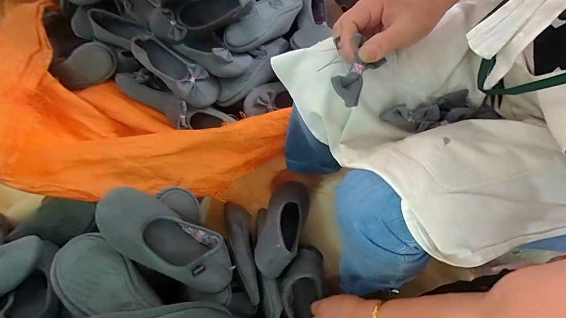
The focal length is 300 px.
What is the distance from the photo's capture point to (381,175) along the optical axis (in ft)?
1.045

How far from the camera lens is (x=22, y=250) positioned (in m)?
0.551

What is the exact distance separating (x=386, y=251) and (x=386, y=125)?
159 millimetres

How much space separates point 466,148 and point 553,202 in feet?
0.327

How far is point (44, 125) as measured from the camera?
714mm

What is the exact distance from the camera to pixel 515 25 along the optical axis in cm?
22.7

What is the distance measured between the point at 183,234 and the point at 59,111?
19.91 inches

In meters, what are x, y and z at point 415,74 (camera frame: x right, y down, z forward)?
(0.163, -0.104, 0.364)

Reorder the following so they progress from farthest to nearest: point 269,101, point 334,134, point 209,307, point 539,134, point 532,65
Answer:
point 269,101 → point 209,307 → point 334,134 → point 539,134 → point 532,65

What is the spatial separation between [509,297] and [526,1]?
25.6cm

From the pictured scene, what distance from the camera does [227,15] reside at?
0.665 m

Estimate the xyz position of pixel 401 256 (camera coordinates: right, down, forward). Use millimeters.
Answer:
(138, 113, 342)

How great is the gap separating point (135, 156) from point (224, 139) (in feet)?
0.615

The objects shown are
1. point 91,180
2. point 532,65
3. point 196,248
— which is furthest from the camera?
point 91,180

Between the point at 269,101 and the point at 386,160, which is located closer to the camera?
the point at 386,160

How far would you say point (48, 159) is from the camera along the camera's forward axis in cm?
63.5

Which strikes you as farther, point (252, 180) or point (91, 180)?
point (252, 180)

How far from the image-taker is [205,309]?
0.468 meters

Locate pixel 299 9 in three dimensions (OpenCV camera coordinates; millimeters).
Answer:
(45, -390, 779)

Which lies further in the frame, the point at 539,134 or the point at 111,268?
the point at 111,268

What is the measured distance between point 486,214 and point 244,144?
0.441m

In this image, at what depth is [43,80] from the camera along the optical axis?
0.787 meters

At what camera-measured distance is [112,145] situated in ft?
2.149
